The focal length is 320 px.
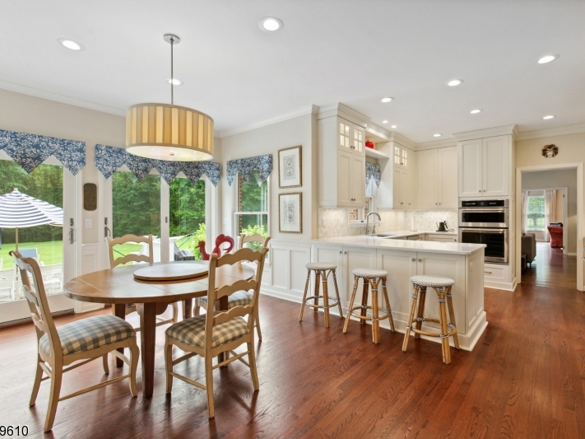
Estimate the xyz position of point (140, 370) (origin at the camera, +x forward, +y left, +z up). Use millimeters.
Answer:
(2550, 1201, -1192)

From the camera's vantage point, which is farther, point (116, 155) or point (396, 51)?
point (116, 155)

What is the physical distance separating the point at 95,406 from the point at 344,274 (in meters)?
2.63

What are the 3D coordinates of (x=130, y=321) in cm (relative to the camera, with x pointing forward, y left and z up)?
(363, 182, -115)

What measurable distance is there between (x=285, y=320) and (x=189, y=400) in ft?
5.39

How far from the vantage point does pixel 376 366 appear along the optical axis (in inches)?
100

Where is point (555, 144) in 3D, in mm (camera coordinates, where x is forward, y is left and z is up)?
(5098, -4344, 1234)

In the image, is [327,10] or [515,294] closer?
[327,10]

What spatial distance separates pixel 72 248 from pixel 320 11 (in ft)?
12.7

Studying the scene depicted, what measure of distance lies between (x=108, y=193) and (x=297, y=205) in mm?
2531

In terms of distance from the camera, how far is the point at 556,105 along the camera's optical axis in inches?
159

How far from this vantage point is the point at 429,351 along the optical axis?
111 inches

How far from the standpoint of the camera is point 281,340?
10.2 ft

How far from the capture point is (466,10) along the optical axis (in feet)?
7.10

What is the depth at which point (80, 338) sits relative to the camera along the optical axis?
1.93 metres

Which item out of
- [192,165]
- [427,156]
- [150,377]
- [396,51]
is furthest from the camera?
[427,156]

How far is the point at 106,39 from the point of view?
2.62 meters

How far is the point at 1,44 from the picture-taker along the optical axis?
2.72 m

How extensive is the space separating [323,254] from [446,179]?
11.5ft

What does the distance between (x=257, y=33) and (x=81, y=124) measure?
2870mm

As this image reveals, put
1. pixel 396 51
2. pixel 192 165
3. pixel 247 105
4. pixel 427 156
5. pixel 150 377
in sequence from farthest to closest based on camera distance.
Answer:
1. pixel 427 156
2. pixel 192 165
3. pixel 247 105
4. pixel 396 51
5. pixel 150 377

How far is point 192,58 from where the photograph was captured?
291 cm
